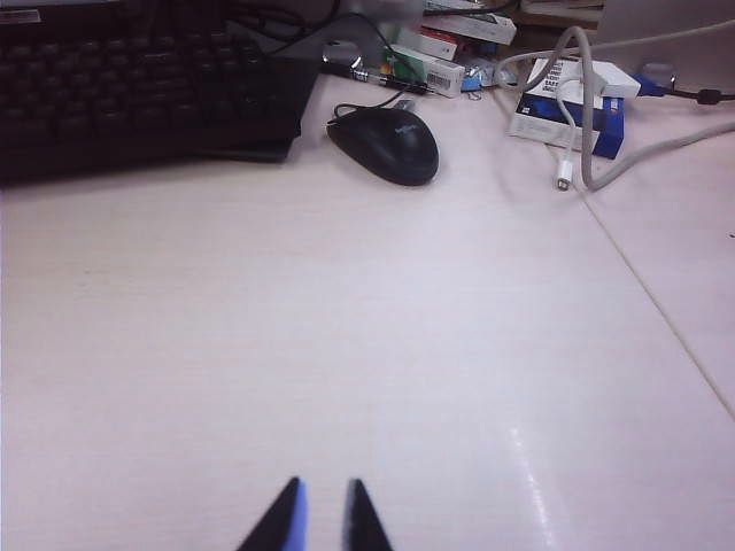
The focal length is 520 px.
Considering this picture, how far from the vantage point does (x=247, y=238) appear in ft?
1.098

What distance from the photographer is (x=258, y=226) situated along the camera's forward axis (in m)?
0.346

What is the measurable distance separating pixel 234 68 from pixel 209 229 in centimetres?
15.7

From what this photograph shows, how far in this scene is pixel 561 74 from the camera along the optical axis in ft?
1.784

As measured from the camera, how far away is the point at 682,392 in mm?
267

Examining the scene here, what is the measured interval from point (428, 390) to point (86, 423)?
0.154 m

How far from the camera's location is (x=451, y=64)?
21.26 inches

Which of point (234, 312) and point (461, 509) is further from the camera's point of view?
point (234, 312)

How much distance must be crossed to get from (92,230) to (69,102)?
4.12 inches

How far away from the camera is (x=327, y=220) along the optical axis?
0.357m

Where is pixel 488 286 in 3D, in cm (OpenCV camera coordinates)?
(6.8, 0.6, 31.8)

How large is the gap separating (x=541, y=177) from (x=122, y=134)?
317mm

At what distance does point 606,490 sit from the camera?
222 mm

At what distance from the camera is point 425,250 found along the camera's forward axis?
13.40 inches

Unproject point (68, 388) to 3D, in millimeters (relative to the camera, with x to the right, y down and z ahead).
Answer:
(-141, 51, 240)

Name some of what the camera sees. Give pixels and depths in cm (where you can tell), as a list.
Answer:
- white cable (565,171)
- black mouse (385,144): 39.5 cm

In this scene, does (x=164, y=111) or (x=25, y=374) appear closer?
(x=25, y=374)

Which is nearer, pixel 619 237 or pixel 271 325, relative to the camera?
pixel 271 325
